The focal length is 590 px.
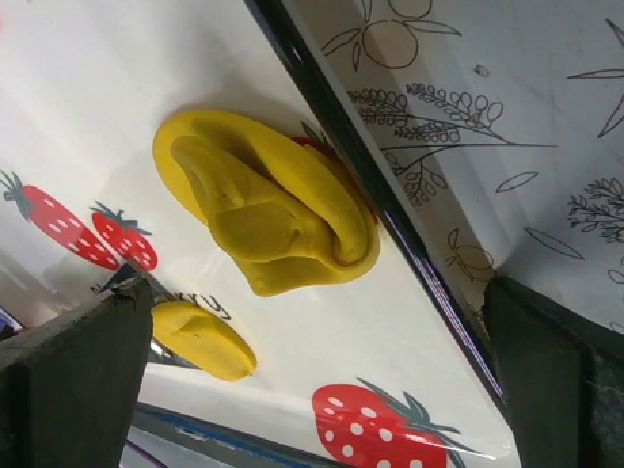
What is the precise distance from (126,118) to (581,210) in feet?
0.403

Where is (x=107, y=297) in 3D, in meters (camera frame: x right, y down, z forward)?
(-0.043, 0.013, 0.125)

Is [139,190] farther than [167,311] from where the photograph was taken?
No

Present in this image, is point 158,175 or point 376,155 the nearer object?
point 376,155

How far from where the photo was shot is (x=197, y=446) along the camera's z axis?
0.496 m

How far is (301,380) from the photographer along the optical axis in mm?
258

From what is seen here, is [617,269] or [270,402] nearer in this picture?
[617,269]

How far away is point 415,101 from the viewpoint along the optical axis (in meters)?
0.117

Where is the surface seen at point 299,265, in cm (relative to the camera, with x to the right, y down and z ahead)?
(-0.3, 0.8, 14.5)

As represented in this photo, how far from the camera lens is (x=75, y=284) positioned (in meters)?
0.318

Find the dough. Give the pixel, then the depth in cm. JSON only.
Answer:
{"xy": [271, 201], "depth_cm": 13.5}

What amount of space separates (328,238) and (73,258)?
19.3 cm

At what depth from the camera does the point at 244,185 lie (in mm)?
135

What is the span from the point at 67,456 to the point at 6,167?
178mm

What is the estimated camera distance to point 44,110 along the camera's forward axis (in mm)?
191

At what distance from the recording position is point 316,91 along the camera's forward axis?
116 millimetres

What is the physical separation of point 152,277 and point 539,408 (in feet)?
0.595

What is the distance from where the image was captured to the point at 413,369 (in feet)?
0.653
